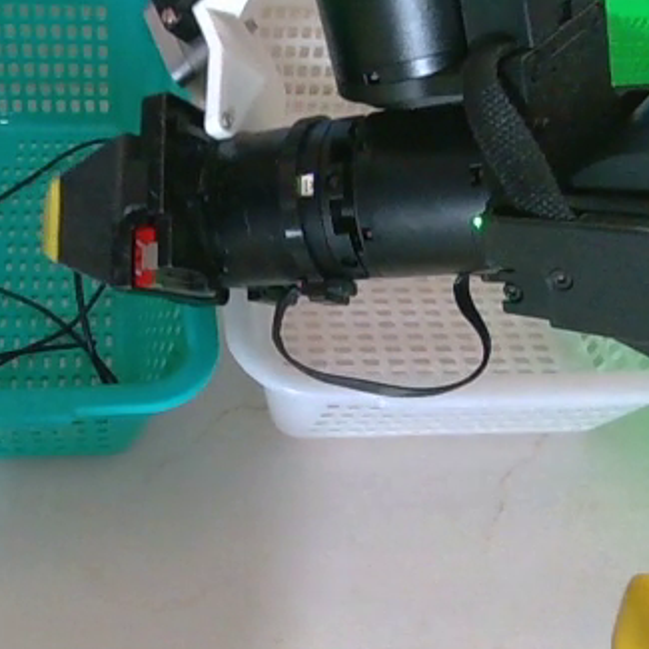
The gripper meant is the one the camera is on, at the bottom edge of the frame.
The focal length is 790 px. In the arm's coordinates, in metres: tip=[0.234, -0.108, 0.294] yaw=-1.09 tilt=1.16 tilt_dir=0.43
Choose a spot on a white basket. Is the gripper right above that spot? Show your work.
White basket: pixel (452, 398)
Spot straight below the gripper: below the picture
Gap right in the picture ≈ 0.118 m
Gap up in the picture ≈ 0.161 m
Picture right, in the arm's axes = (cos(yaw), sin(yaw)) = (cos(-1.09), sin(-1.09)) = (0.462, -0.887)
Picture up, in the arm's axes = (-sin(yaw), cos(yaw)) = (0.887, 0.462)
Move = gap right * picture right + gap up * picture up = 0.118 * (0.462, -0.887) + 0.161 * (0.887, 0.462) = (0.197, -0.030) m
Goal = tip + move = (0.234, -0.108) + (0.197, -0.030) = (0.431, -0.138) m
Distance to move = sqrt(0.197^2 + (-0.030)^2) = 0.199 m
Lined up (within 0.02 m)? 0.199 >= 0.02, so no
